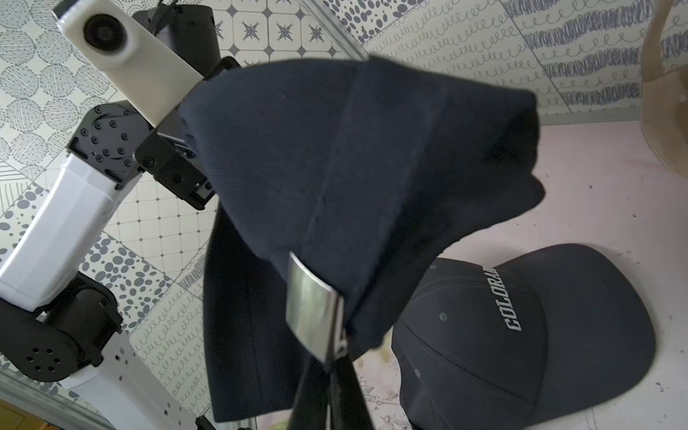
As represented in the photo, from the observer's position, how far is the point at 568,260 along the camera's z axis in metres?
0.364

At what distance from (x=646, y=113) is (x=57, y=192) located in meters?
0.561

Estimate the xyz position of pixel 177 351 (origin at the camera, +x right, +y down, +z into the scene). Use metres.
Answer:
(-0.406, 0.304, 0.769)

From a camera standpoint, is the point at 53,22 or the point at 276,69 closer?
the point at 276,69

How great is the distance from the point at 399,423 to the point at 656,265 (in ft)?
1.032

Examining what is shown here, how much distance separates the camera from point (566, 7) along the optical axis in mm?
394

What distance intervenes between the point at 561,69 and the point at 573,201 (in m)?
0.194

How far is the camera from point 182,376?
786 mm

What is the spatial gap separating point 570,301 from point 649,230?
10.7 centimetres

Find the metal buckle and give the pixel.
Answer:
[311, 314]

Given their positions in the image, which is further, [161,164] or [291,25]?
[291,25]

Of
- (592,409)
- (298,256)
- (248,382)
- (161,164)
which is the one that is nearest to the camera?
(298,256)

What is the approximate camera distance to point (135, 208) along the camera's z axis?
0.672 m

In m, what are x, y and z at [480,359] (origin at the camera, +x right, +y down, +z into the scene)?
(0.123, 0.121, 0.309)

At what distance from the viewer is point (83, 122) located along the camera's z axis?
0.269 meters

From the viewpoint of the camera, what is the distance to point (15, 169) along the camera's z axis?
1.899 ft

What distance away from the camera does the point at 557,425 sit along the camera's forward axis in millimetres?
313

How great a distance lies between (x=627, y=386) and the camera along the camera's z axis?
0.955 ft
